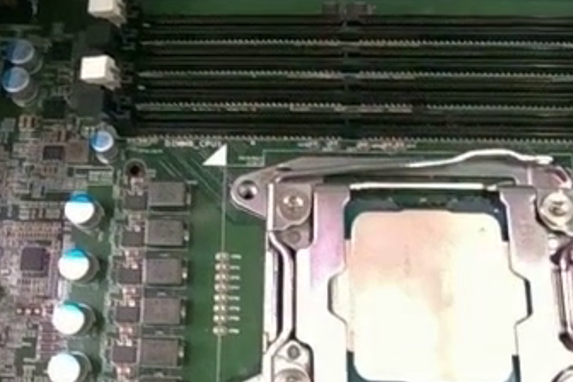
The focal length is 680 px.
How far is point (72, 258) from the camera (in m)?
0.18
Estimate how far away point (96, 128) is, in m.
0.20
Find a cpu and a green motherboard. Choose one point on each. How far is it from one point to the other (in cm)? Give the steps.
Cpu: pixel (437, 306), depth ≈ 16.9 cm
Green motherboard: pixel (188, 309), depth ≈ 18.0 cm
Gap in the image plane ≈ 6.3 cm
Depth gap = 18.0 - 16.9 = 1.1 cm
Straight-line distance = √(gap in the image plane² + depth gap²) = √(6.3² + 1.1²) = 6.4 cm
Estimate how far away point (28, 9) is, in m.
0.21
